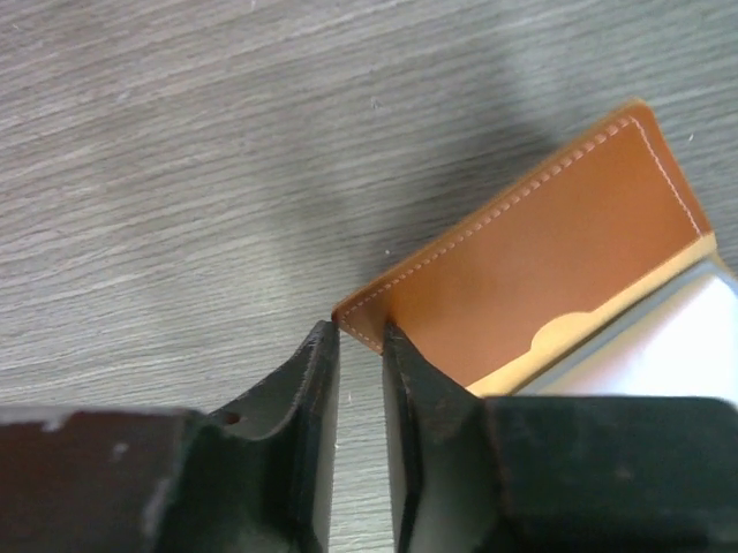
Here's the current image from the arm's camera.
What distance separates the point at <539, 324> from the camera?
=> 0.149 m
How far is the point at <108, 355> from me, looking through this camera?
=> 0.192 m
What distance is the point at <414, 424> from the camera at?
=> 0.067 m
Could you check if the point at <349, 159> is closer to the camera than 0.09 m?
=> nope
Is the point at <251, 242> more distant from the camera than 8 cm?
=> yep
